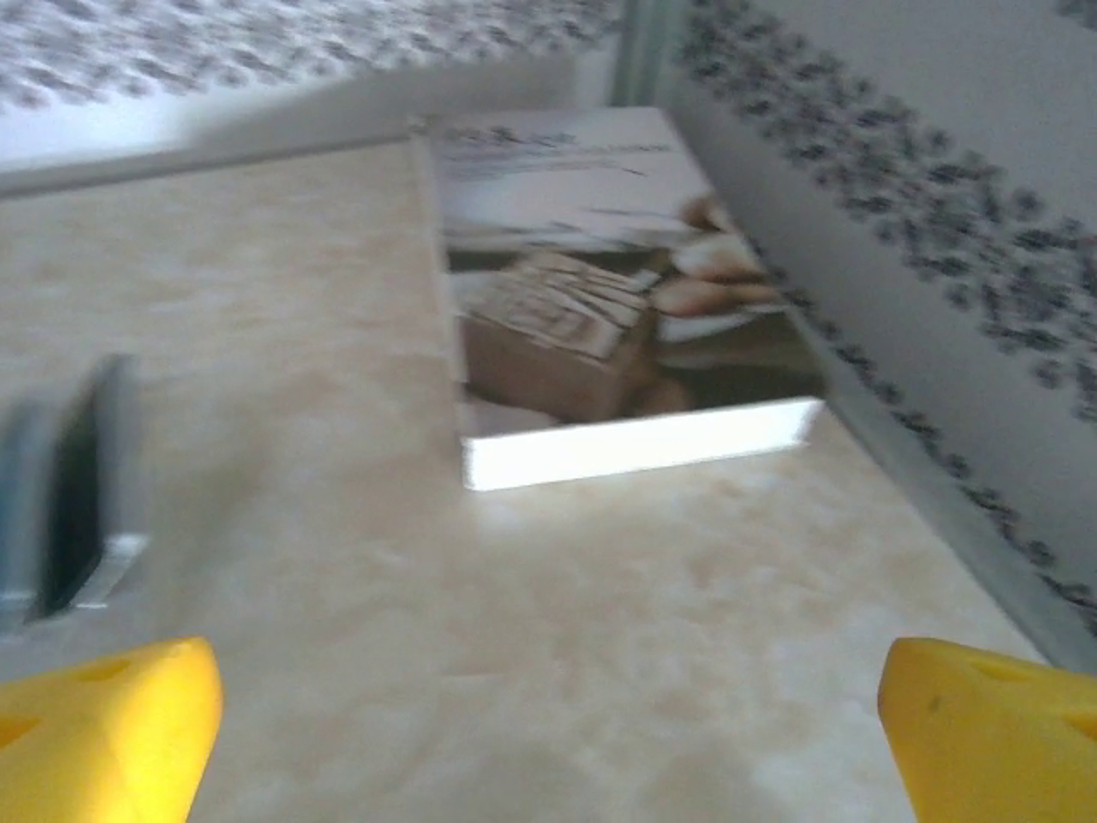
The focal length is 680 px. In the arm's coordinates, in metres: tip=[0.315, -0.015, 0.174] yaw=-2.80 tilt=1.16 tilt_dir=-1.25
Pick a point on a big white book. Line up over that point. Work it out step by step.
Big white book: pixel (600, 292)
Where the gripper would land: below the picture
Error right in the picture ≈ 0.034 m
Error up in the picture ≈ 0.239 m
Picture right, in the arm's axes = (cos(yaw), sin(yaw)) = (cos(-2.80), sin(-2.80)) = (-0.942, -0.335)
Picture up, in the arm's axes = (-sin(yaw), cos(yaw)) = (0.335, -0.942)
Move = error right × picture right + error up × picture up = 0.034 × (-0.942, -0.335) + 0.239 × (0.335, -0.942) = (0.048, -0.237) m
New position = tip + move = (0.315, -0.015) + (0.048, -0.237) = (0.363, -0.252) m
Distance to move = √(0.048² + (-0.237)²) = 0.242 m
Lined up to begin with (within 0.02 m)? 0.242 ≥ 0.02, so no
